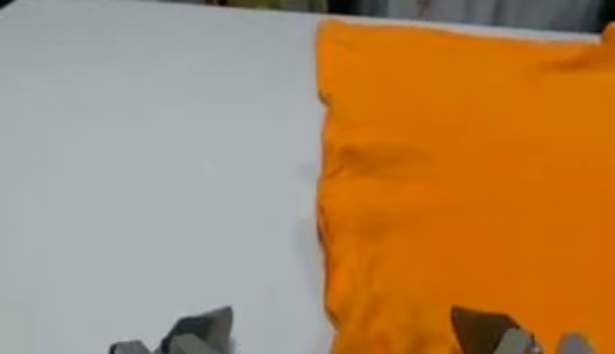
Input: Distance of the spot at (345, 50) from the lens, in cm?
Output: Roughly 52.9cm
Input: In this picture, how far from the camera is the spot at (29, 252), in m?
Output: Roughly 0.269m
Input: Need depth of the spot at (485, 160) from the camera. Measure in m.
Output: Roughly 0.369m
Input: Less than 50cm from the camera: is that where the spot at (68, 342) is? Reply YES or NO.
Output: YES
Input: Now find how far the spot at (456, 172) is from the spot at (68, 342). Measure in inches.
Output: Roughly 9.1in
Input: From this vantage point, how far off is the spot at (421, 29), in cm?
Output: Roughly 59.0cm
